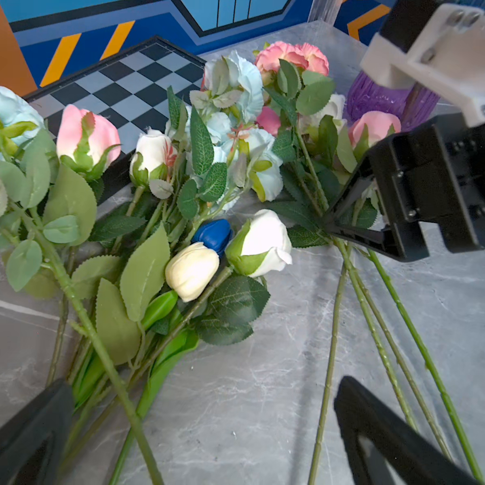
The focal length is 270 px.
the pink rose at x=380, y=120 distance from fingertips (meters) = 0.332
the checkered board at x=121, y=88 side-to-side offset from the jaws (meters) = 0.107 to the left
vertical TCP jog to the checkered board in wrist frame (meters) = 0.091 up
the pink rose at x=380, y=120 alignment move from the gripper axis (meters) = 0.194 to the right, 0.061 up
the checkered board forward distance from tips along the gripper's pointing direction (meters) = 0.324
